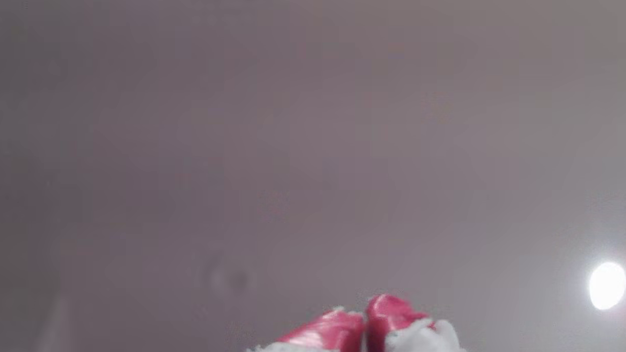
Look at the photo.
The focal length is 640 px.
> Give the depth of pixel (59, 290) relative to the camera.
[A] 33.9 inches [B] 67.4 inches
A
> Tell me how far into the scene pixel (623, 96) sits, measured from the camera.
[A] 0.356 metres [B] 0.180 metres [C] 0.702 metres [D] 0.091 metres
C
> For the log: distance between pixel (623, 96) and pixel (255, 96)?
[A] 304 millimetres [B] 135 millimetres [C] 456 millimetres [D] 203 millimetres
C
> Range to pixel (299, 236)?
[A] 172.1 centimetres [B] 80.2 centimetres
B
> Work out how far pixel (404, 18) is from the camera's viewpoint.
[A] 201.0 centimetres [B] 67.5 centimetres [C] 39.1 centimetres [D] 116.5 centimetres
B
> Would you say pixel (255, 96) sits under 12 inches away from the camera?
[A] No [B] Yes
A
